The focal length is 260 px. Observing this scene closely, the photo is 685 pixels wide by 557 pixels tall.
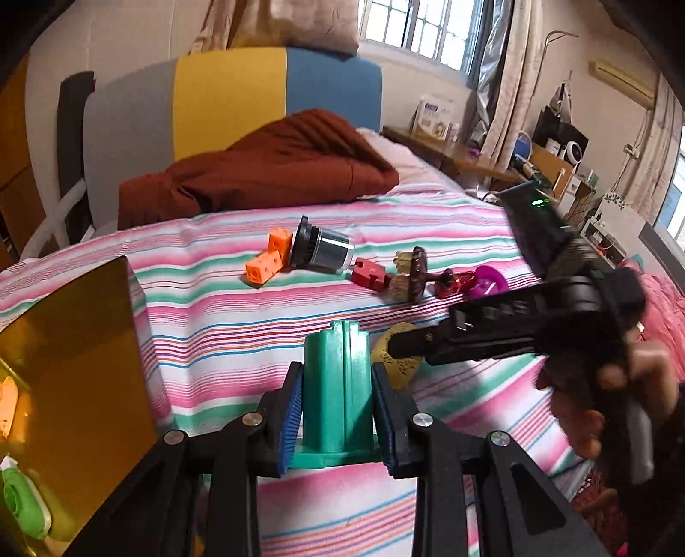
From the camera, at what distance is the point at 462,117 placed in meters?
1.18

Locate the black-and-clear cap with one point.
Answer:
[321,251]

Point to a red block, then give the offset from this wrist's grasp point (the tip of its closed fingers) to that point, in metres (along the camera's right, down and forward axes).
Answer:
(370,274), offset (0.039, -0.061, 0.161)

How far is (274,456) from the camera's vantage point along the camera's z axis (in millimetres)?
64

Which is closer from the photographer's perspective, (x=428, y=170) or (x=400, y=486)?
(x=400, y=486)

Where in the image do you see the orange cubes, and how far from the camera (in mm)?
[268,257], 267 mm

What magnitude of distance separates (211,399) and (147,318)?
0.11 metres

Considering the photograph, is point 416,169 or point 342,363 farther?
point 416,169

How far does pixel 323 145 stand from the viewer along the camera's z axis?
46.7 centimetres

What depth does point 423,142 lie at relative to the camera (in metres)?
0.93

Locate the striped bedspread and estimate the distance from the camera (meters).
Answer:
[214, 309], 0.237 meters

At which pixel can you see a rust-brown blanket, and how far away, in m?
[266, 167], 0.368 m

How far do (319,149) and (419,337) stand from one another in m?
0.46

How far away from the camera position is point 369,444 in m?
0.09

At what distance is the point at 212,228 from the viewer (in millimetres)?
330

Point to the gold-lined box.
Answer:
[73, 343]

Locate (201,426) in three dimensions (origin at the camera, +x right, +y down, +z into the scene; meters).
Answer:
(-0.102, 0.096, 0.164)

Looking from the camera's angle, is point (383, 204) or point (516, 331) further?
point (383, 204)

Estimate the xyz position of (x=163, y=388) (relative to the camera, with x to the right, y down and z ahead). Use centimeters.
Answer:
(-13.7, 7.1, 16.7)

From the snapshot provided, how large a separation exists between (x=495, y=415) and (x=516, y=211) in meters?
0.18

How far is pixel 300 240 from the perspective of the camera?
0.27 m

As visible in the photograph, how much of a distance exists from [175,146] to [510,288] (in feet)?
3.15

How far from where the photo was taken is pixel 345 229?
371 mm
